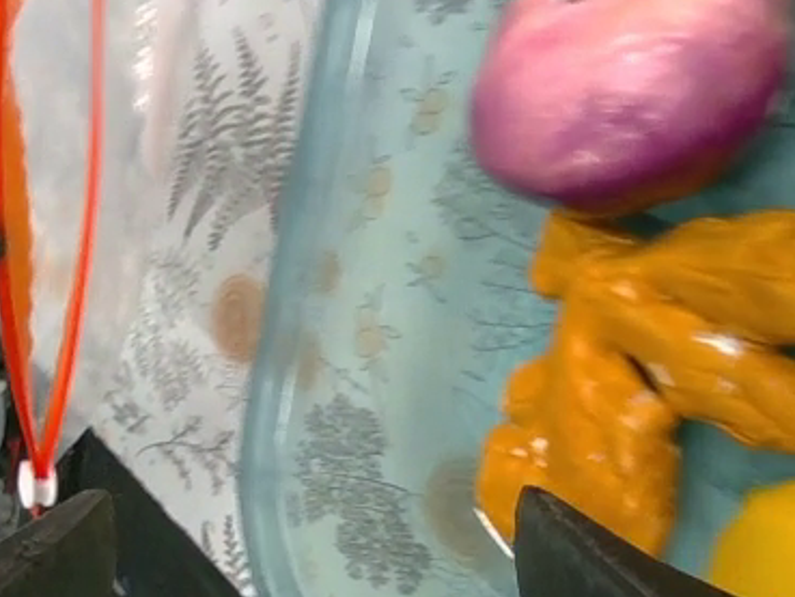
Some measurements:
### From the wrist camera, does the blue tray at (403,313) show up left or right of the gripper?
Right.

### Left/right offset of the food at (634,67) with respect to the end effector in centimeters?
6.8 cm right.

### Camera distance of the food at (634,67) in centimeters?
17.9 cm.

